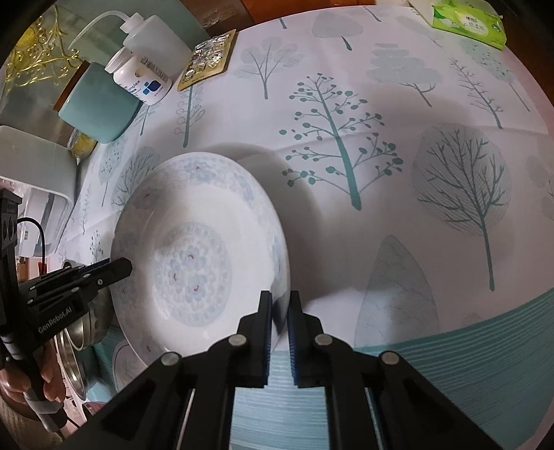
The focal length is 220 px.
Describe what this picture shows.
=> A black gripper is at the edge of a pale patterned plate on a tablecloth printed with trees, with a pump bottle, a small jar, packets and metal dishes around the edges.
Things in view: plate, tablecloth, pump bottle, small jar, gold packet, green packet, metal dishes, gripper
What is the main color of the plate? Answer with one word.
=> White
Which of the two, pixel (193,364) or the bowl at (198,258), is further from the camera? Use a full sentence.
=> Of pixel (193,364) and the bowl at (198,258), the one farther from the camera is the bowl at (198,258).
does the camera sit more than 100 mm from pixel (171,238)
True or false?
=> True
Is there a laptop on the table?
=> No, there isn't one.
